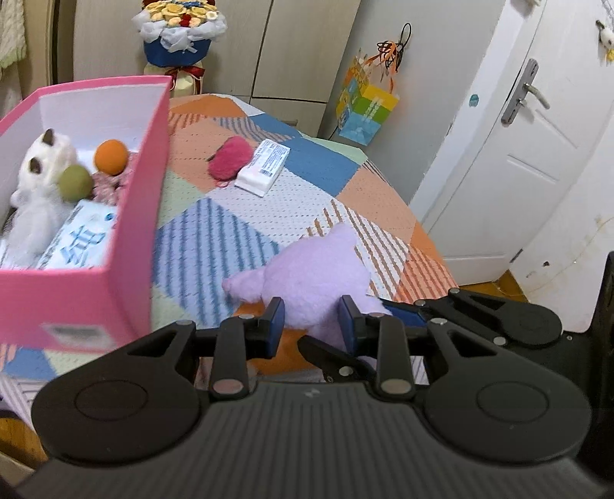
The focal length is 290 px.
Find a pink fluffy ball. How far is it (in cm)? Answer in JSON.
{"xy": [228, 163], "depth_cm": 32.6}
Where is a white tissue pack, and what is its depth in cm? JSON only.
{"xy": [265, 166], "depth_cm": 34.8}
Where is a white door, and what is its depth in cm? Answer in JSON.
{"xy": [537, 146], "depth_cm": 70.8}
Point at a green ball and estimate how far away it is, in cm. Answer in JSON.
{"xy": [75, 183], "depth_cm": 21.1}
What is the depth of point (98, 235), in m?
0.201
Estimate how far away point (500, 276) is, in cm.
138.4
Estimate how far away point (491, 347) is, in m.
0.069
